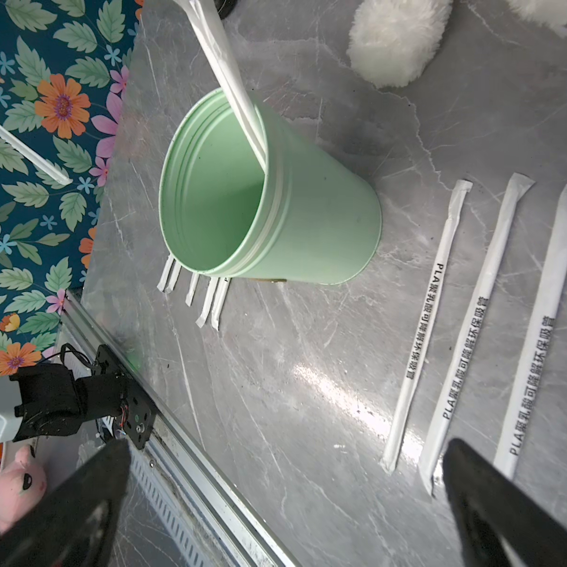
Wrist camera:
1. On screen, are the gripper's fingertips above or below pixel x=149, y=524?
Above
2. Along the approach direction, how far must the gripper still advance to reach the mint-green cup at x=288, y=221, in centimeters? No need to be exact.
Around 12 cm
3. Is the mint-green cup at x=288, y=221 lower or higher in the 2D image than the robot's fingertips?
Higher
